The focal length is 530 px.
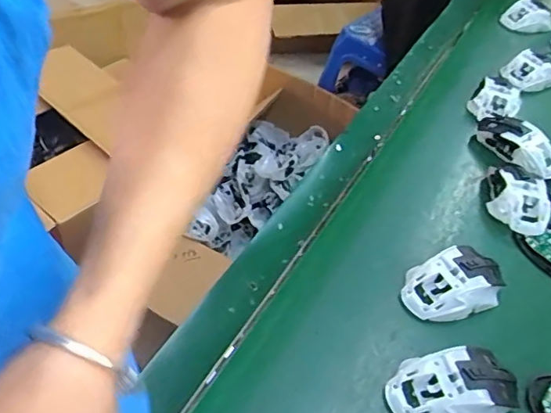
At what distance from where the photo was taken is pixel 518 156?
69.6 centimetres

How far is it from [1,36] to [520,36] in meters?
1.034

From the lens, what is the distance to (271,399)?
0.461m

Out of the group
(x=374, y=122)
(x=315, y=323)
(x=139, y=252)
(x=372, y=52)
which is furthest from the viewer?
(x=372, y=52)

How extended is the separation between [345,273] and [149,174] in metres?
0.352

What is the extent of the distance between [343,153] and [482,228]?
187mm

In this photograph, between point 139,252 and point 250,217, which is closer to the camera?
point 139,252

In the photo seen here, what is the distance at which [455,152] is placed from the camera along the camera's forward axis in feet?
2.421

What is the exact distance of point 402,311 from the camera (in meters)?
0.538

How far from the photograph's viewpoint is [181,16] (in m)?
0.276

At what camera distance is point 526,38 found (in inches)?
39.39

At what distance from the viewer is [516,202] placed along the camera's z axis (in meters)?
0.624

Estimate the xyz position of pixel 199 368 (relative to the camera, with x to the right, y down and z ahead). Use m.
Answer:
(-0.068, 0.145, 0.471)

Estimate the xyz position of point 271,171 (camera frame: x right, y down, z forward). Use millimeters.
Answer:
(-9, -68, 1035)

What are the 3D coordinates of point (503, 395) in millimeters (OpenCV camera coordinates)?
(192, 160, 460)

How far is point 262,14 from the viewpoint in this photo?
0.976 feet

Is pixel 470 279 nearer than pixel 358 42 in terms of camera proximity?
Yes

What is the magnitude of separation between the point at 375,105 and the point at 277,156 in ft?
1.059

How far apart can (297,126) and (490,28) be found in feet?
1.336

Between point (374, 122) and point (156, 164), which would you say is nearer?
point (156, 164)

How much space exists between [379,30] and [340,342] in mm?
1131

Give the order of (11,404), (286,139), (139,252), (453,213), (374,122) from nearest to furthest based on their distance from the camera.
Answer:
(11,404) → (139,252) → (453,213) → (374,122) → (286,139)

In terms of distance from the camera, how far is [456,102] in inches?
32.36
